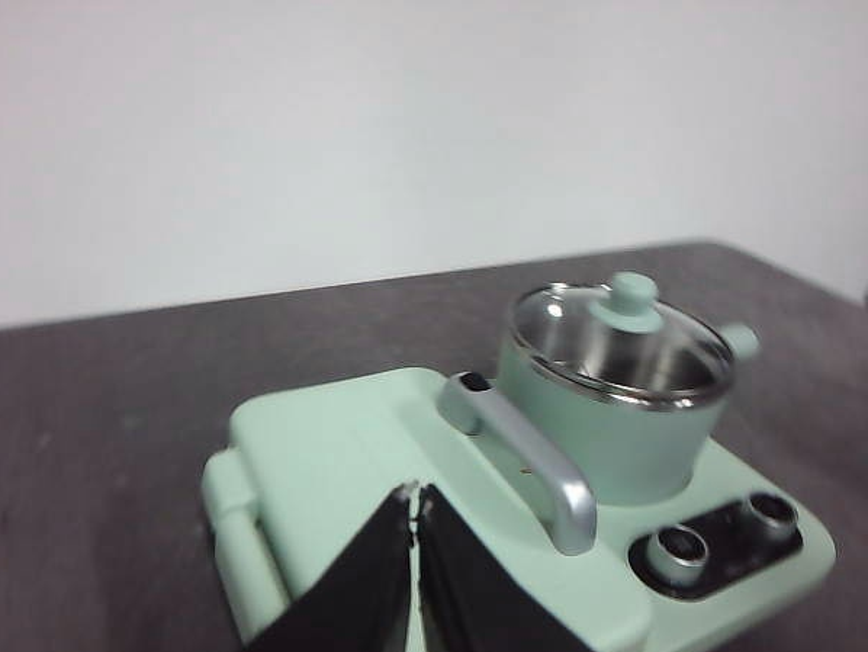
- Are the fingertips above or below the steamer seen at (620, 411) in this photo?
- In the photo, the fingertips are below the steamer seen at (620, 411).
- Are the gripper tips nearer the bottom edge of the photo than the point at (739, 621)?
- No.
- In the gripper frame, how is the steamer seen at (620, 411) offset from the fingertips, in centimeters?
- It's 12.4 centimeters to the right, 10.5 centimeters down and 25.8 centimeters forward in the gripper's frame.
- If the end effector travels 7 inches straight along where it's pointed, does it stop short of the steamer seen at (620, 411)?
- yes
